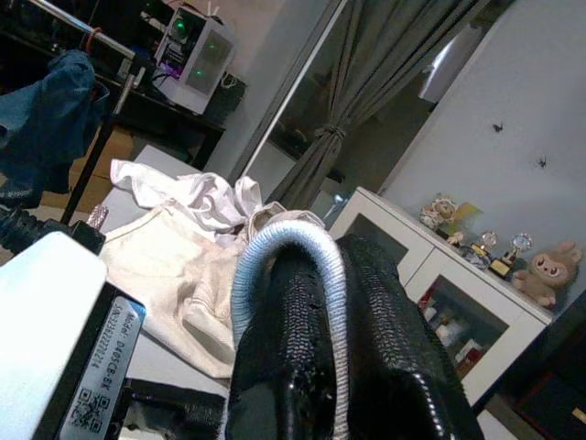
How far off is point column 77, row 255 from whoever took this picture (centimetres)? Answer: 9.1
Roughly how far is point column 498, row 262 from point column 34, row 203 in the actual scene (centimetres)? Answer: 153.2
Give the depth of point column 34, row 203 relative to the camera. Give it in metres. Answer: 1.014
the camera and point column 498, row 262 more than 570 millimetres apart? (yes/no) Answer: yes
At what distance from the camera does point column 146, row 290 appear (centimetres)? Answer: 45.0
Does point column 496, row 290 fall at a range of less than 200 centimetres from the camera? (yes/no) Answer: yes
